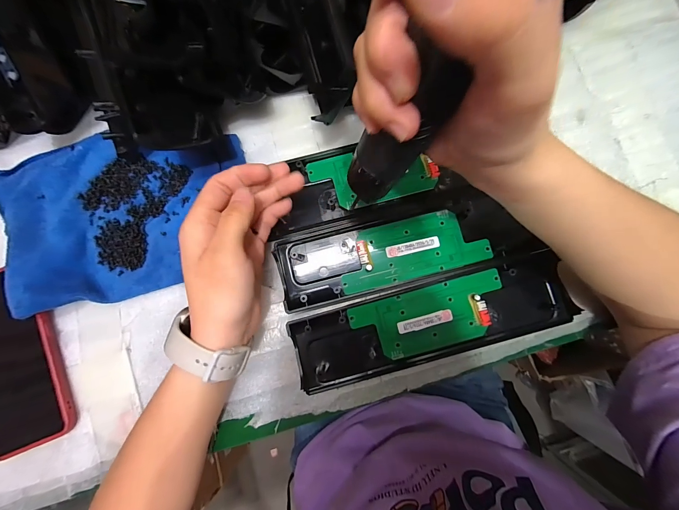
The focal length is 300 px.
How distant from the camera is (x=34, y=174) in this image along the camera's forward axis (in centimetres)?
28.4

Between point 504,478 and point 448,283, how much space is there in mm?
153

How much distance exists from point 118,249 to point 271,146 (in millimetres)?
178

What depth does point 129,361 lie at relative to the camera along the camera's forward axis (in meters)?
0.277

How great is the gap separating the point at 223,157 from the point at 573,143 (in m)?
0.337

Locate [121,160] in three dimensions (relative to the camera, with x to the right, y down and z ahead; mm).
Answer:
(-214, -93, 290)

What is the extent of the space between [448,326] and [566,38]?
0.312 m

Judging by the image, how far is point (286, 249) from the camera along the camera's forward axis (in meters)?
0.281

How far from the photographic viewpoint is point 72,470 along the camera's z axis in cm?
27.0

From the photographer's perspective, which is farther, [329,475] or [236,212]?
[329,475]

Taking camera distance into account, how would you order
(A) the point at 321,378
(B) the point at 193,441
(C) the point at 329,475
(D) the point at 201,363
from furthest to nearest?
(C) the point at 329,475
(A) the point at 321,378
(B) the point at 193,441
(D) the point at 201,363

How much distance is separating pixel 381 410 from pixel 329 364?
0.160 meters

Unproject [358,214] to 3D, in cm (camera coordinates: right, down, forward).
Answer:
(1.9, -3.9, 28.4)

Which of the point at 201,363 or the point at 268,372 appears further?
the point at 268,372

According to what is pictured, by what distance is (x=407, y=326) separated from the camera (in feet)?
0.861

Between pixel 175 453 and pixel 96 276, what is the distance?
18.0cm

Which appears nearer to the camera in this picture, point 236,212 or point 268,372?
point 236,212

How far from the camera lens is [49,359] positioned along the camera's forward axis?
266 millimetres

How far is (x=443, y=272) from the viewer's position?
26.9cm

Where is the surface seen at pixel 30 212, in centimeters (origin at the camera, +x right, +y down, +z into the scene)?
(-29.5, -4.1, 28.3)

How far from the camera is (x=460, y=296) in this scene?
0.867 feet

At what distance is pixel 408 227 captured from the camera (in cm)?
27.7

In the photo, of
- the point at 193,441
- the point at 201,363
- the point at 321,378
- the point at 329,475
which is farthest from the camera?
the point at 329,475
